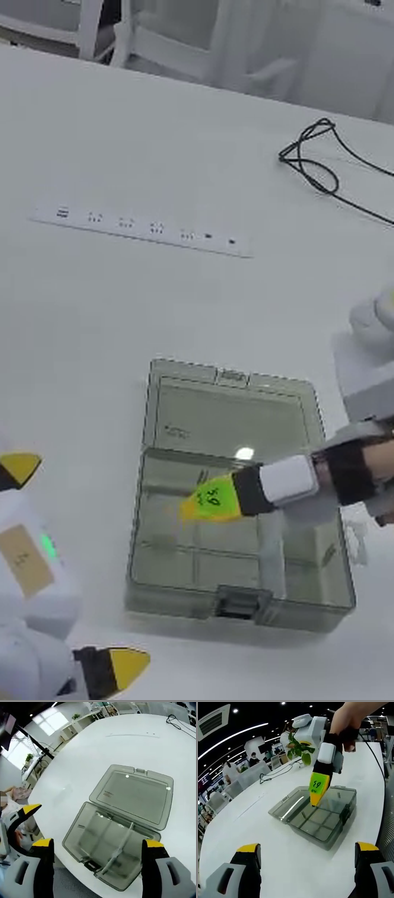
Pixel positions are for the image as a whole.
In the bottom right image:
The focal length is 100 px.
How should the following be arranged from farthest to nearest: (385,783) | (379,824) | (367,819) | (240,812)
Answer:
(240,812) → (385,783) → (367,819) → (379,824)

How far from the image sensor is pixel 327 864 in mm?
142

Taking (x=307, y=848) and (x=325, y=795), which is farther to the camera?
(x=325, y=795)

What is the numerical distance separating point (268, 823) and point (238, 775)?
7.335 feet

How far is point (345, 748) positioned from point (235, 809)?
73.0cm

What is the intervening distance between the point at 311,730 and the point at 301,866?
26.6 centimetres

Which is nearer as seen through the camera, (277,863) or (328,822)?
(277,863)

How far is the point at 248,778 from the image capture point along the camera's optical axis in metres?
1.091

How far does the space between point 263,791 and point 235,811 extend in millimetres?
255

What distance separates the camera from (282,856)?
0.641 feet

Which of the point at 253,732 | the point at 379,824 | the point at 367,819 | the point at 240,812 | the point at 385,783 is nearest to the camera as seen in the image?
the point at 379,824

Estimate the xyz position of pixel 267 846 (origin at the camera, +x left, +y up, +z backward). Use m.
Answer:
(0.081, -0.127, -0.235)

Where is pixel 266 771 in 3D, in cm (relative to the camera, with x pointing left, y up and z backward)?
(40.9, 38.8, -121.8)

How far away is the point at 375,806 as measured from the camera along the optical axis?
0.619 ft

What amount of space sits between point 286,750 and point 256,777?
2.674 ft

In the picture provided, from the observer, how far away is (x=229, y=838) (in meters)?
0.342

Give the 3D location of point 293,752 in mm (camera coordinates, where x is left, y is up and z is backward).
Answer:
(29, 351, -657)

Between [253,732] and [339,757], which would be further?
[253,732]

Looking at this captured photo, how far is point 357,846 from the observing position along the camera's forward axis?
83 millimetres

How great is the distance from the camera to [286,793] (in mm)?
462

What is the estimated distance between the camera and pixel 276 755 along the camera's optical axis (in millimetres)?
2807

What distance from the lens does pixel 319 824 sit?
0.230m

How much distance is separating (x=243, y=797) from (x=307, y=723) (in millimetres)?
789
